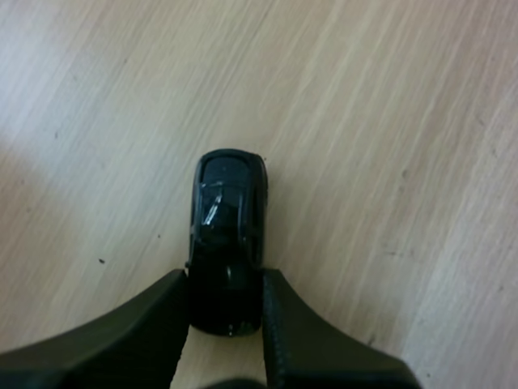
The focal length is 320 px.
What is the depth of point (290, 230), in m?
0.128
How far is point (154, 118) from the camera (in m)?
0.139
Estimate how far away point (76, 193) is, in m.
0.138
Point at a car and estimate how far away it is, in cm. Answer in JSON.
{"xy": [228, 218], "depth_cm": 11.0}
